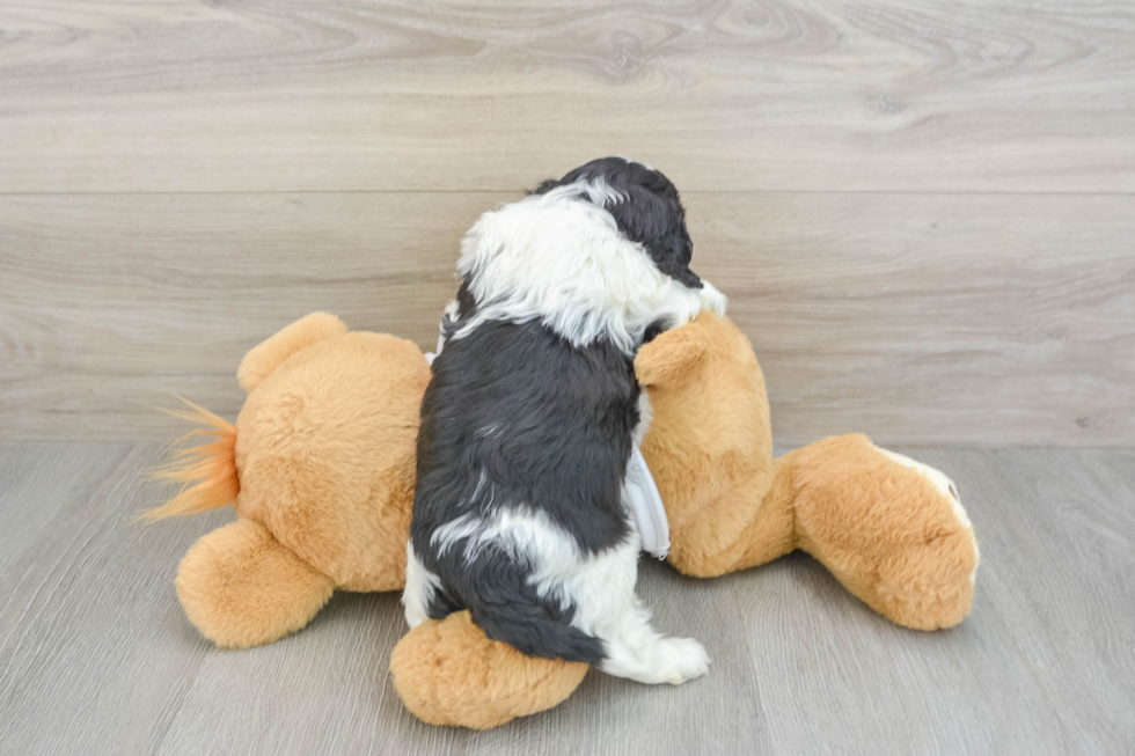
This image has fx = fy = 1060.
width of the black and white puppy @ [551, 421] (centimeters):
11.8
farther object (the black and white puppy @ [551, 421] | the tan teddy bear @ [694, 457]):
tan teddy bear
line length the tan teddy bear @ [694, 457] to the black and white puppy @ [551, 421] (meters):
0.121
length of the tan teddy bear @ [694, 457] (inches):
18.8
